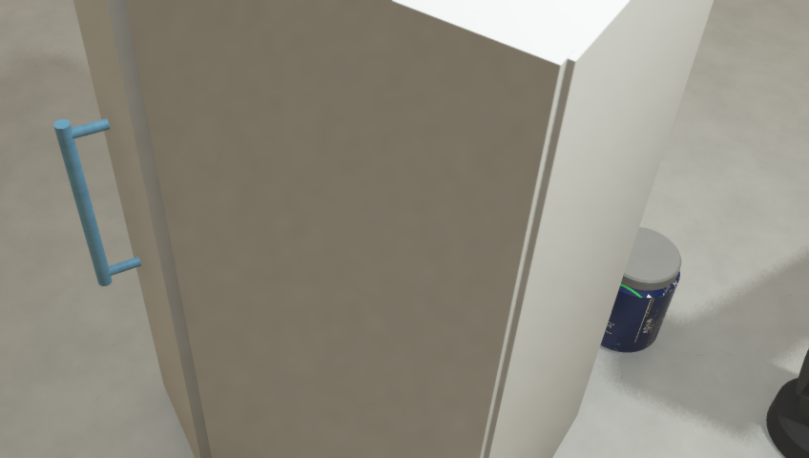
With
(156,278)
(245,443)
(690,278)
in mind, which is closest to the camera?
(156,278)

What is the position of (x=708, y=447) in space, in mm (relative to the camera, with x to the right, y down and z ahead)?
(298, 215, 898)

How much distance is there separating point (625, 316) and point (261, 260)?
0.48 m

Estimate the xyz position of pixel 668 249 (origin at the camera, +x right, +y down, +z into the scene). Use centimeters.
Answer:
(26.6, 2.1, 92.6)

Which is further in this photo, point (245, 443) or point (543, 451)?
point (543, 451)

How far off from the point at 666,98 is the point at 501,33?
0.815ft

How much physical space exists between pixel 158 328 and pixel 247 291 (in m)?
0.22

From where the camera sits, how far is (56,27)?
134.8 centimetres

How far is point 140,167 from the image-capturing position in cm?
56.6

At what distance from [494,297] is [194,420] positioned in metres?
0.40

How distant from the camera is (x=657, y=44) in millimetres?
486

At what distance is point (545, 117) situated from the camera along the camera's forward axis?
1.233 ft

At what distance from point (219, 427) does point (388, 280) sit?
1.056 ft

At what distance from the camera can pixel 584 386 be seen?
2.834 ft

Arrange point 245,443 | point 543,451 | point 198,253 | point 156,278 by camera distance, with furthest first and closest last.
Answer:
point 543,451 > point 245,443 > point 156,278 > point 198,253

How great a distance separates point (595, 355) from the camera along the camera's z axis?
0.84 metres

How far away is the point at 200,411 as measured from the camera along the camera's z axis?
0.76 m

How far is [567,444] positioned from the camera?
893 mm

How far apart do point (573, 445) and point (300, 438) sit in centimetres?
32.4

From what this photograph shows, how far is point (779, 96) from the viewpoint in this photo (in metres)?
1.31

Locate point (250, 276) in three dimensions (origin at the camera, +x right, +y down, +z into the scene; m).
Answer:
(-0.098, 0.030, 0.582)

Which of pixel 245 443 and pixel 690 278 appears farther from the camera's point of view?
pixel 690 278
